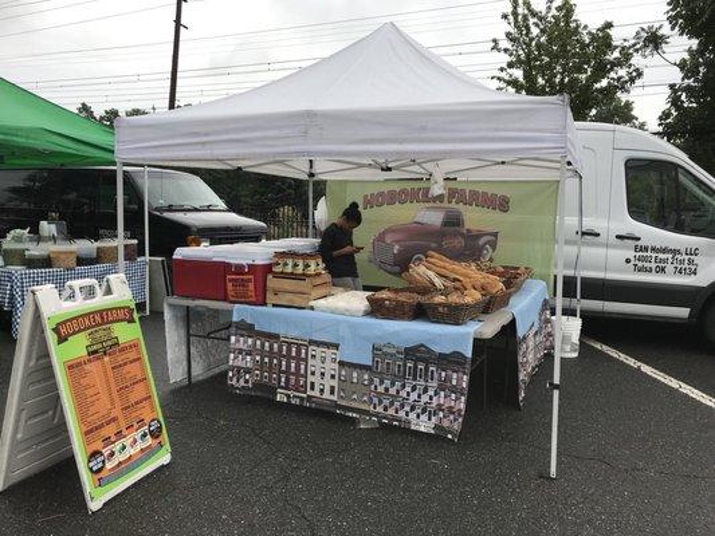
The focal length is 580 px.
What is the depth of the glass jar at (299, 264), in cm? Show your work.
Edges: (299, 253), (298, 274)
Real span ≈ 15.2 cm
Span in the image = √((299 − 298)² + (274 − 253)²) = 21 px
Distance = focal length × real span / span in the image = 580 × 15.2 / 21 = 419.8 cm
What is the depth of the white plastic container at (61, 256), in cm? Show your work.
Edges: (49, 256), (77, 256)
Real span ≈ 30.5 cm
Span in the image = 77 − 49 = 28 px
Distance = focal length × real span / span in the image = 580 × 30.5 / 28 = 631.8 cm
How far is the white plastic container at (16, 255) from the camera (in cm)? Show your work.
Edges: (0, 249), (27, 249)
Real span ≈ 29.7 cm
Span in the image = 27 − 0 = 27 px
Distance = focal length × real span / span in the image = 580 × 29.7 / 27 = 638.0 cm
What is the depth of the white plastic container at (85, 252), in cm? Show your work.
Edges: (85, 239), (85, 265)
Real span ≈ 30.6 cm
Span in the image = 265 − 239 = 26 px
Distance = focal length × real span / span in the image = 580 × 30.6 / 26 = 682.6 cm
